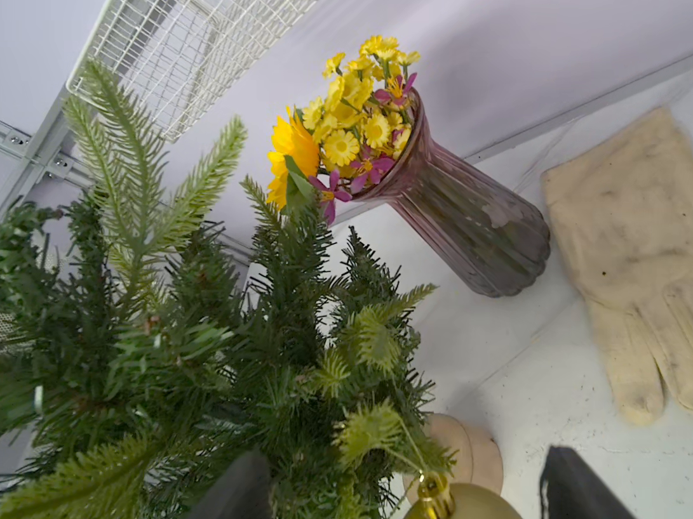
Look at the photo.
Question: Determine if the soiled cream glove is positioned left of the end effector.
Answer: No.

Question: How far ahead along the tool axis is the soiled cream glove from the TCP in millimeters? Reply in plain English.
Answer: 224 millimeters.

